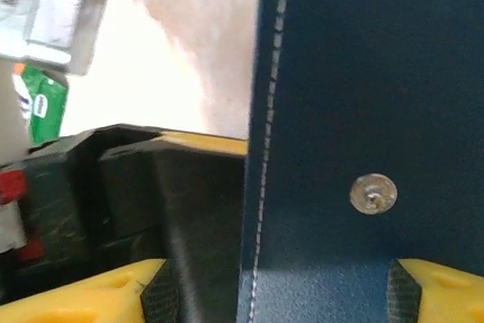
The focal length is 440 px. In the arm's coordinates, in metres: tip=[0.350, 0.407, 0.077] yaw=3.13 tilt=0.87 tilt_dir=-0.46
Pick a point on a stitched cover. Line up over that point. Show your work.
Stitched cover: at (449, 52)
Spot straight below the gripper: (431, 212)
Offset right in the image ≈ 0.026 m
Offset up in the image ≈ 0.048 m
Image right, in the arm's axes = (cos(yaw), sin(yaw)) = (cos(3.13), sin(3.13)) = (-1.000, 0.012)
Image up, in the arm's axes = (-sin(yaw), cos(yaw)) = (-0.012, -1.000)
Move = offset right · image right + offset up · image up = 0.026 · (-1.000, 0.012) + 0.048 · (-0.012, -1.000) = (-0.027, -0.048) m
Target = tip + move = (0.350, 0.407) + (-0.027, -0.048) = (0.323, 0.359) m
Distance to move = √((-0.027)² + (-0.048)²) = 0.055 m
Lined up already (within 0.02 m)? 0.055 ≥ 0.02, so no
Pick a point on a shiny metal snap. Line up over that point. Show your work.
Shiny metal snap: at (374, 193)
Spot straight below the gripper: (431, 212)
Offset right in the image ≈ 0.014 m (as if seen from straight overhead; perspective puts the point's pixel left of the landing spot)
Offset up in the image ≈ 0.020 m
Image right, in the arm's axes = (cos(yaw), sin(yaw)) = (cos(3.13), sin(3.13)) = (-1.000, 0.012)
Image up, in the arm's axes = (-sin(yaw), cos(yaw)) = (-0.012, -1.000)
Move = offset right · image right + offset up · image up = 0.014 · (-1.000, 0.012) + 0.020 · (-0.012, -1.000) = (-0.014, -0.020) m
Target = tip + move = (0.350, 0.407) + (-0.014, -0.020) = (0.336, 0.387) m
Distance to move = √((-0.014)² + (-0.020)²) = 0.024 m
Lined up already (within 0.02 m)? 0.024 ≥ 0.02, so no
